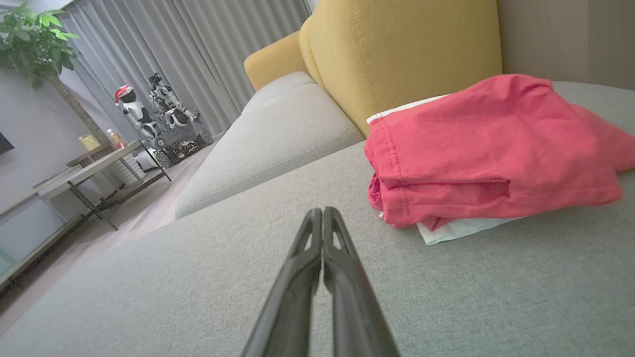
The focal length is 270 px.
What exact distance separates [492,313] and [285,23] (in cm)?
388.3

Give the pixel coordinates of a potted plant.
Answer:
(23, 40)

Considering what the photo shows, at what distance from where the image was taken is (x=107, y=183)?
3.00 m

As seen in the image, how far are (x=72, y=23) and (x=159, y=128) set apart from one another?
5.147ft

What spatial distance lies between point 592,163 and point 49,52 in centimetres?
389.8

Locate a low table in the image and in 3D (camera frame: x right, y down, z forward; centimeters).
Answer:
(85, 172), at (-162.1, -4.1, 183.0)

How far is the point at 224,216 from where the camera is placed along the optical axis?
0.41 m

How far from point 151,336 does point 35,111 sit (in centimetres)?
368.9

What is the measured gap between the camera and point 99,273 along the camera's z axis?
43.8cm

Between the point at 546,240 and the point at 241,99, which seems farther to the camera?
the point at 241,99

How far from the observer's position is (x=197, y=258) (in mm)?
332

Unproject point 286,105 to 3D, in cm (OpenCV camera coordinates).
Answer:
(-13.4, -31.3, 115.7)

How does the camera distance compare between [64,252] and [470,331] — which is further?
[64,252]

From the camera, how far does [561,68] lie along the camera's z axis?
18.12 inches

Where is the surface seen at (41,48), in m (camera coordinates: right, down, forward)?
(-2.685, -1.276, 2.529)

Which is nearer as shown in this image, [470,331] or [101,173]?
[470,331]

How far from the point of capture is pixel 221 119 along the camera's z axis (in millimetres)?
3810

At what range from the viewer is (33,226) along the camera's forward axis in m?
1.90

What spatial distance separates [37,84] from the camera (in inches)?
105.63
